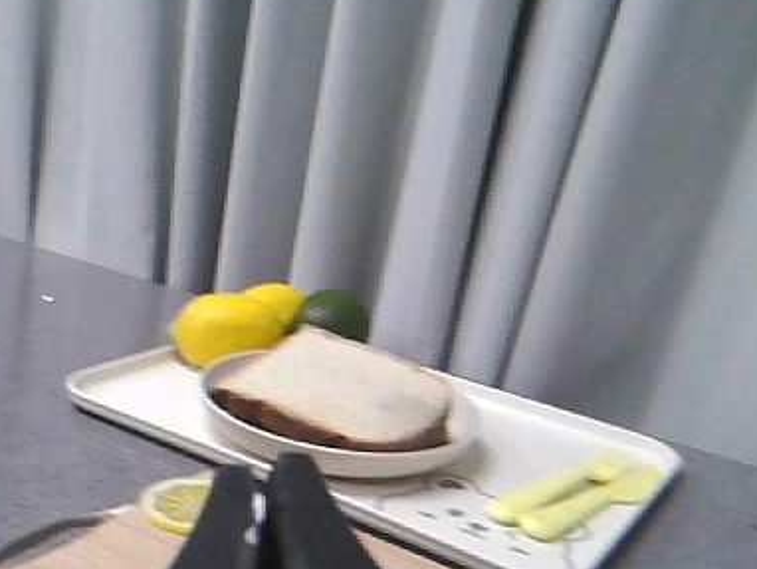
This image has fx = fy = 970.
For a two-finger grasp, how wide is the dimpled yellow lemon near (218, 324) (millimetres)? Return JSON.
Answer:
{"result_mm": 49}
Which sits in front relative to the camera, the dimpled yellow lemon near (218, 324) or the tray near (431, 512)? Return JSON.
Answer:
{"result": "tray"}
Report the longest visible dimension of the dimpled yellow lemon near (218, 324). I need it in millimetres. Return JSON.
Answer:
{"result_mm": 80}
